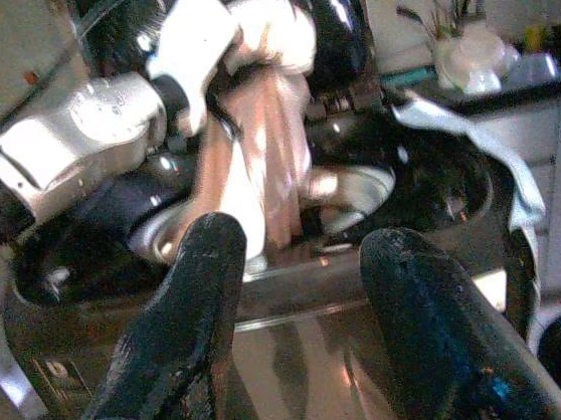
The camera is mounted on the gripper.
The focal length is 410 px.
(1) In this picture, how far from the camera is pixel <6, 157>?
Solution: 24.2 centimeters
(2) How far does pixel <37, 329> sit from pixel <198, 246>?
Solution: 42.5 centimeters
(3) What distance is there between pixel <473, 68> and pixel <276, 73>?
Solution: 88.4 centimeters
